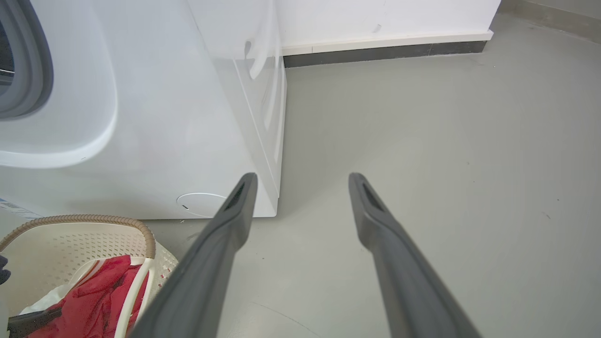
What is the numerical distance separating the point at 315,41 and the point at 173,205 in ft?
2.223

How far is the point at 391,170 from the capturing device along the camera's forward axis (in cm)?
54.6

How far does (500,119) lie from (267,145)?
0.625 metres

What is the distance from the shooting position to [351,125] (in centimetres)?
64.9

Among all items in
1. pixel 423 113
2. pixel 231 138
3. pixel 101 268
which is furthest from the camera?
pixel 423 113

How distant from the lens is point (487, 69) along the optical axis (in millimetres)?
724

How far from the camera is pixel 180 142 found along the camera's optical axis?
0.932 ft

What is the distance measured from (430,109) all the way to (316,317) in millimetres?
602

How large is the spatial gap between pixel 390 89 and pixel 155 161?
2.203 feet

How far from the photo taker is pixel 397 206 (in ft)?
1.609

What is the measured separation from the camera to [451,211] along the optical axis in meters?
0.470

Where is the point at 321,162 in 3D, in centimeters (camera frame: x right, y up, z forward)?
(5.8, 1.0, 58.4)

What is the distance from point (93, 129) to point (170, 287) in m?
0.338

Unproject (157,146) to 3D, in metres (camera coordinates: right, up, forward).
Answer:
(-0.179, 0.024, 0.291)

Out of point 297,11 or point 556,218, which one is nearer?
point 556,218

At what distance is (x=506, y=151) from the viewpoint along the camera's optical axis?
539 mm

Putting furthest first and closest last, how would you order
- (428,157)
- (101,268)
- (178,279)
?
(428,157), (101,268), (178,279)

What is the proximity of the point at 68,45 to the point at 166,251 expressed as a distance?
0.305 metres

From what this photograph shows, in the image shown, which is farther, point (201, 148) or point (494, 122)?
point (494, 122)

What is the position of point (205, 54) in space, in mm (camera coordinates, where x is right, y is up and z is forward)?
(-80, 96, 198)

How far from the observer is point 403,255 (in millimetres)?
71

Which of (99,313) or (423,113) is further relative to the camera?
(423,113)

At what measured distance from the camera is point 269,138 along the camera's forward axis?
448 mm
